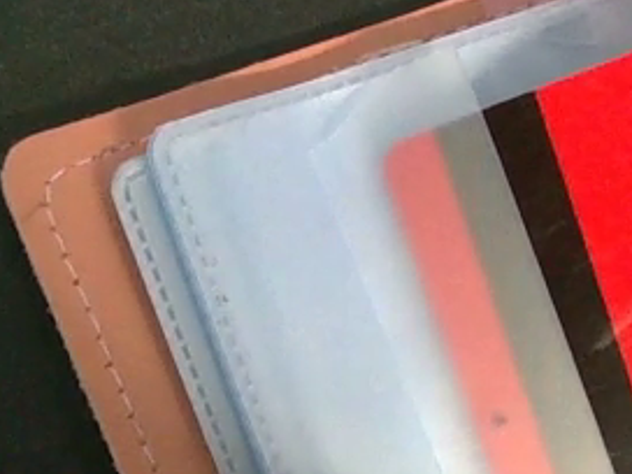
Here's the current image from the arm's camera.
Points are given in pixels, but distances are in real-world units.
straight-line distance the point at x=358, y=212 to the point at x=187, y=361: 25 millimeters
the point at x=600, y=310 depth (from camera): 99 millimeters
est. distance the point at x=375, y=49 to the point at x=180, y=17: 24 millimeters
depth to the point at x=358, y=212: 101 millimeters
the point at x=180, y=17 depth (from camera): 108 millimeters
